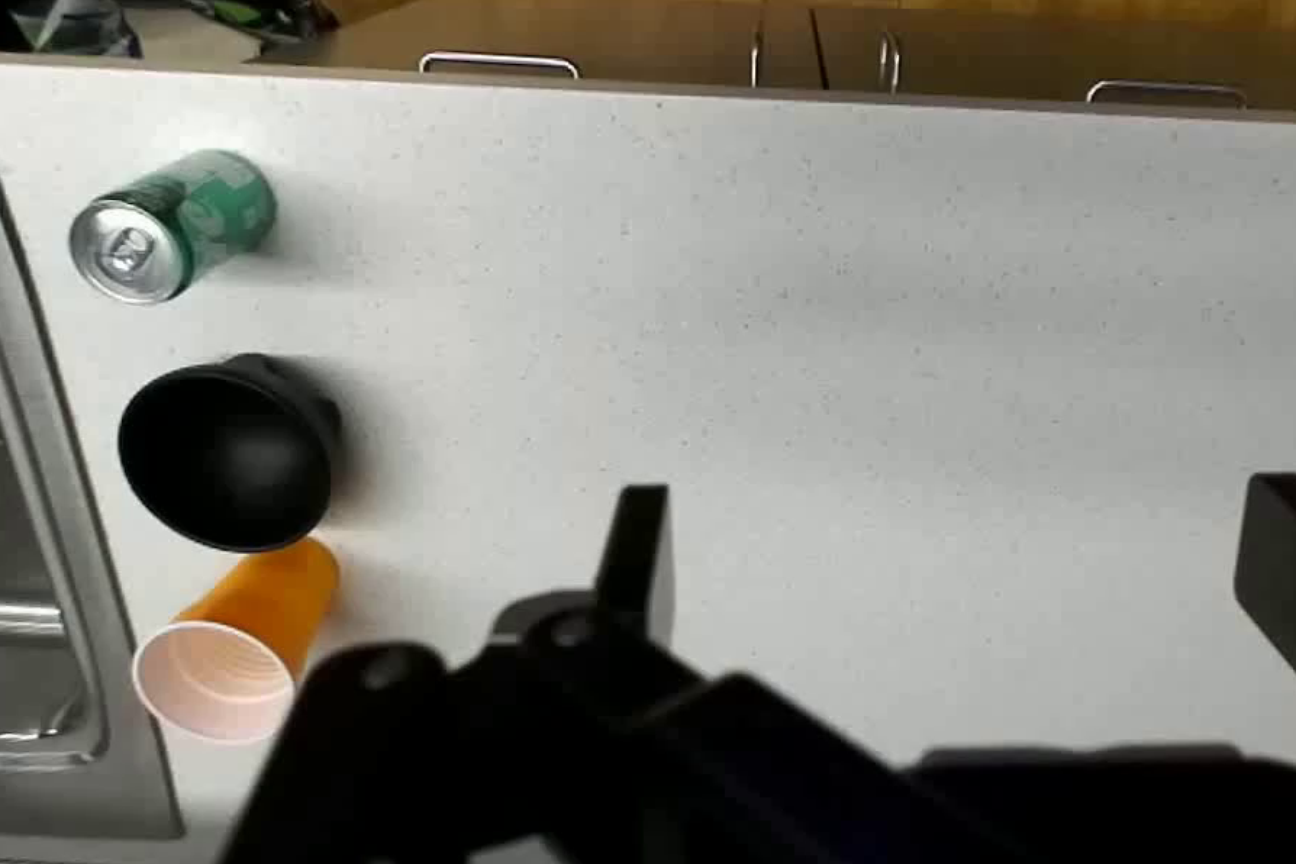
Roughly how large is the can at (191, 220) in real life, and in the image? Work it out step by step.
Real size ≈ 10.8 cm
Edge pixels: (80, 272), (268, 185)
Size in the image = √((268 − 80)² + (272 − 185)²) = 207 px
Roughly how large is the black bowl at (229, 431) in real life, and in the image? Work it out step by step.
Real size ≈ 13.2 cm
Edge pixels: (118, 440), (335, 461)
Size in the image = √((335 − 118)² + (461 − 440)²) = 218 px
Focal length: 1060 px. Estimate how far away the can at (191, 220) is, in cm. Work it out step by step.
Depth = focal length × real size / size in the image = 1060 × 10.8 / 207 = 55.3 cm
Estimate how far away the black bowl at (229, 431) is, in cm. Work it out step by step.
Depth = focal length × real size / size in the image = 1060 × 13.2 / 218 = 64.2 cm
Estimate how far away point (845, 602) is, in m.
0.73
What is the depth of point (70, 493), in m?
0.71
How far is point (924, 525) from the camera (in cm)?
70.2
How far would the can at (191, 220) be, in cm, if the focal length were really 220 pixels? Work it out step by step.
Depth = focal length × real size / size in the image = 220 × 10.8 / 207 = 11.5 cm
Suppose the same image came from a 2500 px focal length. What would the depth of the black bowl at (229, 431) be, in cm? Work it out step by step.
Depth = focal length × real size / size in the image = 2500 × 13.2 / 218 = 151.4 cm
